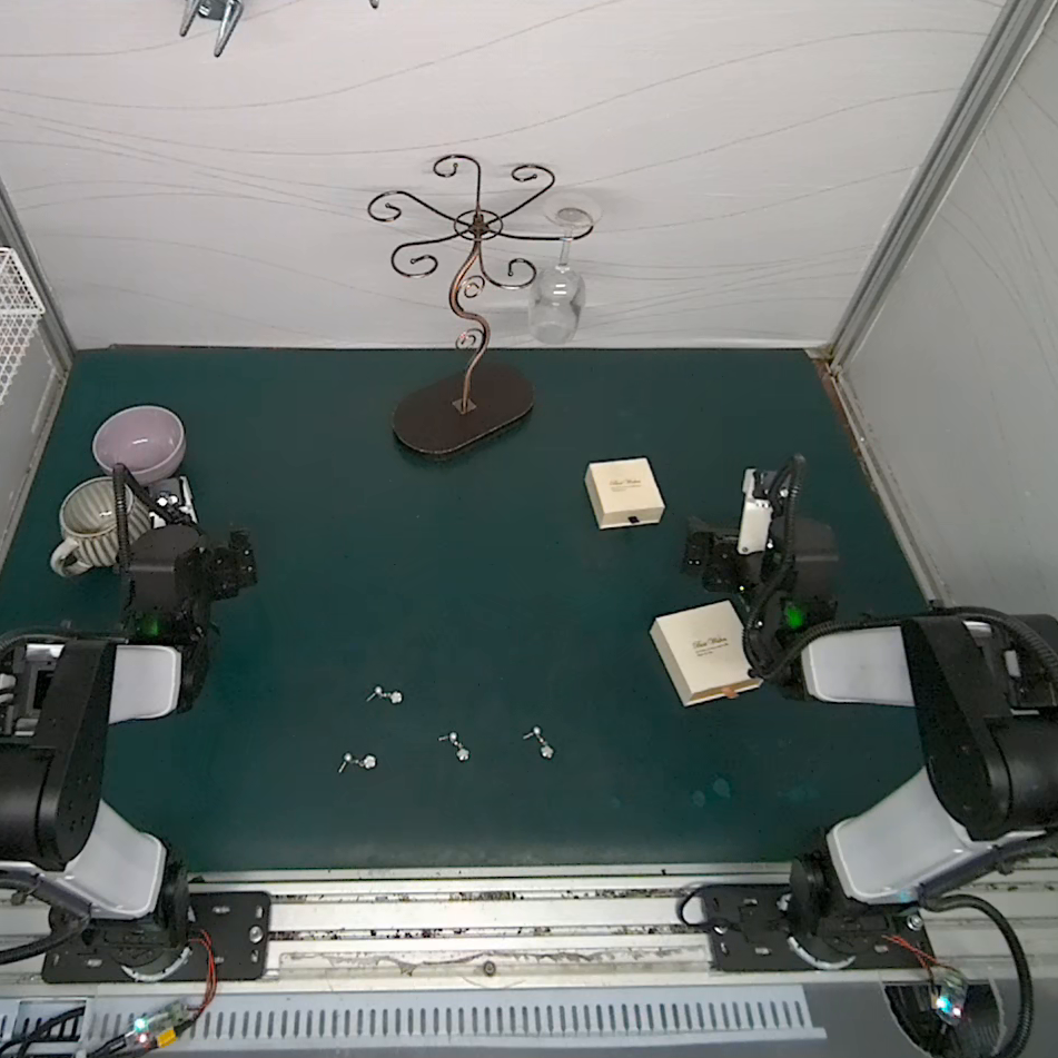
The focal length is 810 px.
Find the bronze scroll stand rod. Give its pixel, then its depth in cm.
(484, 343), 107.6 cm
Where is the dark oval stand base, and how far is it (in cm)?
(444, 414), 114.3 cm
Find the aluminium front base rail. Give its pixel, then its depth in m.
(620, 932), 0.767 m
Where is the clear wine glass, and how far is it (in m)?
(561, 294), 0.983 m
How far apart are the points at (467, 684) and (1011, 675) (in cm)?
51.7
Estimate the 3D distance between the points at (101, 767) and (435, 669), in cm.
46.9
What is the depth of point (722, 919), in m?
0.756
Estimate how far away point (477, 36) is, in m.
0.914
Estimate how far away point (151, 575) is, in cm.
72.2
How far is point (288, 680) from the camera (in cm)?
91.7
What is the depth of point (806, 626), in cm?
76.3
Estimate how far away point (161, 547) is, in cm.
74.1
